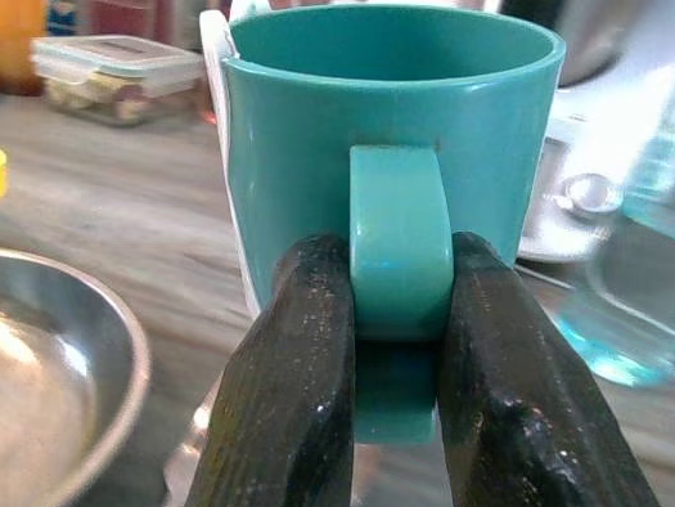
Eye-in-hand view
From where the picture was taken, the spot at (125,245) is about 320 mm away.
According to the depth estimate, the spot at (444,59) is 152 mm from the camera.
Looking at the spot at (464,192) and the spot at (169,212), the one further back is the spot at (169,212).
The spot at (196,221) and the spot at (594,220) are 288 mm apart.
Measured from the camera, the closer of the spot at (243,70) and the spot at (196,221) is the spot at (243,70).
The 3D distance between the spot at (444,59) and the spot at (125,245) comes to 238 mm.
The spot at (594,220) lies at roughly 382 mm from the camera.
